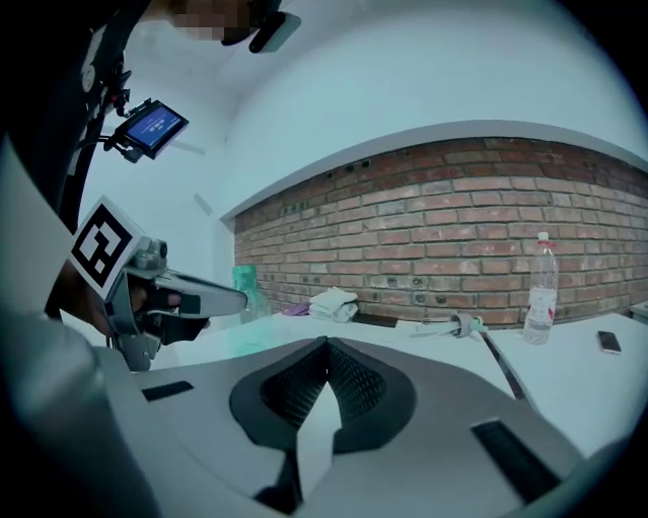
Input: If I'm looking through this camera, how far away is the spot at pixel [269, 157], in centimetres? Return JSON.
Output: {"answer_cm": 78}
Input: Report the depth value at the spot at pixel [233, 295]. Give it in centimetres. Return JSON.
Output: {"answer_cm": 16}
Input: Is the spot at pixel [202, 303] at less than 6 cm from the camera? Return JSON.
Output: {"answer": false}
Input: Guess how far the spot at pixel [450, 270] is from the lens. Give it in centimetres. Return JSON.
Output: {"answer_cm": 44}
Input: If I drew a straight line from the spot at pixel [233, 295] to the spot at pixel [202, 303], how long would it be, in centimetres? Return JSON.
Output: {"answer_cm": 4}
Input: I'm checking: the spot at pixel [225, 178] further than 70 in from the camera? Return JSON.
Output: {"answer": false}
